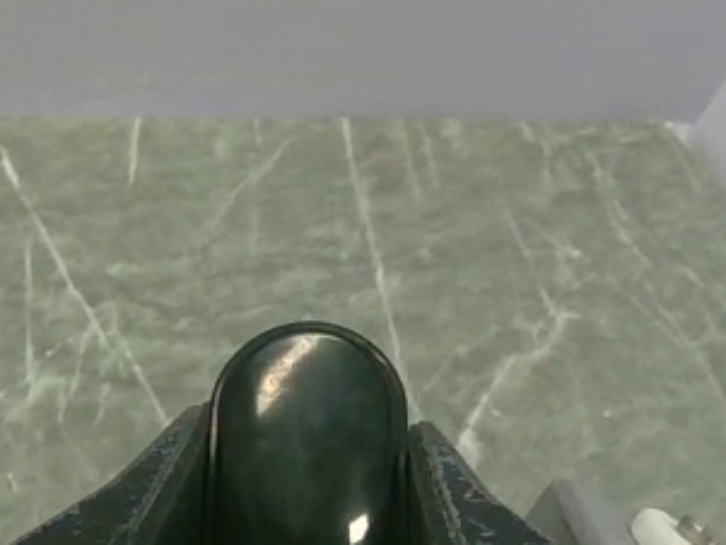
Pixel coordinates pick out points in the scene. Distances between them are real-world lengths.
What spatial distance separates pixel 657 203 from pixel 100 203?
0.43 metres

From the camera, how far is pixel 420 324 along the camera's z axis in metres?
0.55

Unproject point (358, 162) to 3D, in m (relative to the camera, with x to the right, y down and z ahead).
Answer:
(-0.003, -0.073, 0.642)

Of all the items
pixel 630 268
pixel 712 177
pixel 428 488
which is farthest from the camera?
pixel 712 177

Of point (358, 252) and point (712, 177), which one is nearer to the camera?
point (358, 252)

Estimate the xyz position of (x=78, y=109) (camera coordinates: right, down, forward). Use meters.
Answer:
(-0.173, -0.098, 0.577)

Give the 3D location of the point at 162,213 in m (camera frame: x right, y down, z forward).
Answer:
(-0.115, -0.034, 0.545)

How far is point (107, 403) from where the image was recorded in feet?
1.45

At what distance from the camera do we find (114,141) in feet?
1.89

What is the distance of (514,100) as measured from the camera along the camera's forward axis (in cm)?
73.6

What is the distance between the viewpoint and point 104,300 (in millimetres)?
487

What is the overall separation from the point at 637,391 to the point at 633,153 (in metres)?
0.27

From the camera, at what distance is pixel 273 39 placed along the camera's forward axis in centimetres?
60.0

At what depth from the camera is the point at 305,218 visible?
0.58 meters

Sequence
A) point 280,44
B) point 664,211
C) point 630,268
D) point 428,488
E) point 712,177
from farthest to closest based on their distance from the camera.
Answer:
point 712,177 → point 664,211 → point 630,268 → point 280,44 → point 428,488

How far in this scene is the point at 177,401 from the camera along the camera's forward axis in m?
0.46

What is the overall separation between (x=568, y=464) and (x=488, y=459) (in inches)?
1.93

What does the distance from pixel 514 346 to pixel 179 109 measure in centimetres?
25.9

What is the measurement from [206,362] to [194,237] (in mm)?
91

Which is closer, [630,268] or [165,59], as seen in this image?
[165,59]

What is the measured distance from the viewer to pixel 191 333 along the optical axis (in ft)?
1.61

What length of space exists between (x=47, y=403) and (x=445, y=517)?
0.36 metres

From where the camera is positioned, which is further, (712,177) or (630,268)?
(712,177)
